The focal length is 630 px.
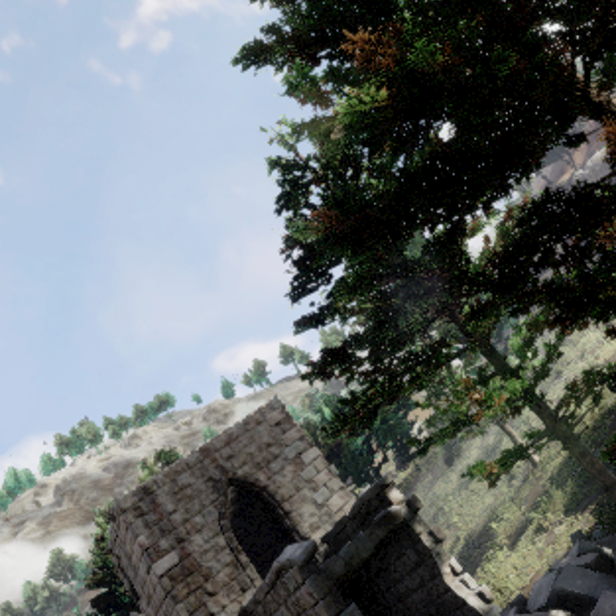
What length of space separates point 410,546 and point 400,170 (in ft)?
46.6

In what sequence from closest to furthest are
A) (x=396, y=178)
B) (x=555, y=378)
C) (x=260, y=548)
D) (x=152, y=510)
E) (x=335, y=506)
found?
(x=396, y=178) < (x=152, y=510) < (x=335, y=506) < (x=260, y=548) < (x=555, y=378)

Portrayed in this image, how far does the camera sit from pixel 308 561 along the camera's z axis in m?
14.3

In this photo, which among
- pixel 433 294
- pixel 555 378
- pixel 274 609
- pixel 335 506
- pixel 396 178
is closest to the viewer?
pixel 396 178

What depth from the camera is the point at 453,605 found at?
54.9ft

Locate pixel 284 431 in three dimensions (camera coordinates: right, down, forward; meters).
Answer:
(-0.68, 3.94, 22.53)

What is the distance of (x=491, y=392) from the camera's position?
34.6ft

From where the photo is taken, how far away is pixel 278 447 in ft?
72.8

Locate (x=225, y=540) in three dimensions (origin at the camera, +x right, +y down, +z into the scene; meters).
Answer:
(-2.28, 6.50, 20.22)

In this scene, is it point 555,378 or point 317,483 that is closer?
point 317,483

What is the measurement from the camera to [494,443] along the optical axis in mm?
33955

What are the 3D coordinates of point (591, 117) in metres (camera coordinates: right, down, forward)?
(2.21, -1.48, 4.54)

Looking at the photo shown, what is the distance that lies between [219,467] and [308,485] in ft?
9.52

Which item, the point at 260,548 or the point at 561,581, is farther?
the point at 260,548

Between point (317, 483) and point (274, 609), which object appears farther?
point (317, 483)

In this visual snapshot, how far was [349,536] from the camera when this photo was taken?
1952 centimetres

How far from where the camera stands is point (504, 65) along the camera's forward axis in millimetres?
3501

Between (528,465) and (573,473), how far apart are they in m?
4.53

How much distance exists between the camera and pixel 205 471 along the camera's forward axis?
21162 millimetres

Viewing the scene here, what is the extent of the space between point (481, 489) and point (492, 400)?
2054 centimetres

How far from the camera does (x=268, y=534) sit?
26299 mm

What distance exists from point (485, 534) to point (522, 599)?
995 cm

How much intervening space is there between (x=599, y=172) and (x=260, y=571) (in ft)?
210
